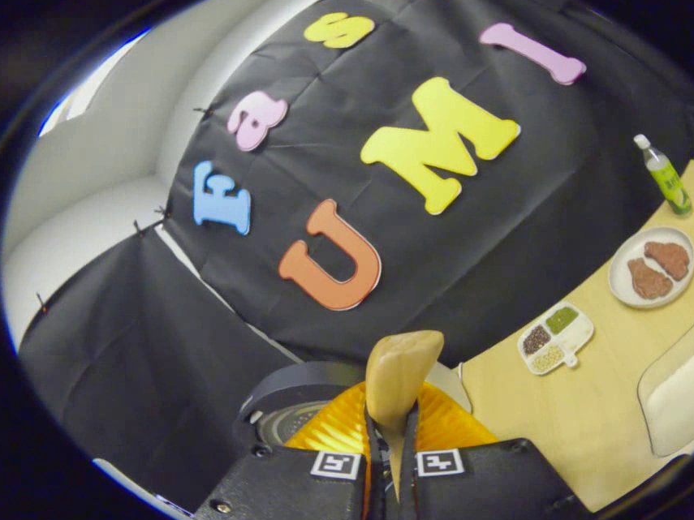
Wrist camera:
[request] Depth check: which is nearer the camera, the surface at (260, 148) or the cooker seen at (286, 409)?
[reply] The cooker seen at (286, 409) is nearer the lens.
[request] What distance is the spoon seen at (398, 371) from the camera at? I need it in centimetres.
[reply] 9.1 centimetres from the camera.
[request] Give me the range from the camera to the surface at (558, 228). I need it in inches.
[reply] Around 18.4 inches.
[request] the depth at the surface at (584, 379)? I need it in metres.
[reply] Close to 0.241 metres.
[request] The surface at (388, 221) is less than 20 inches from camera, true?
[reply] no
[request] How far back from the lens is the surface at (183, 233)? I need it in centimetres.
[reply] 93.3 centimetres or so.
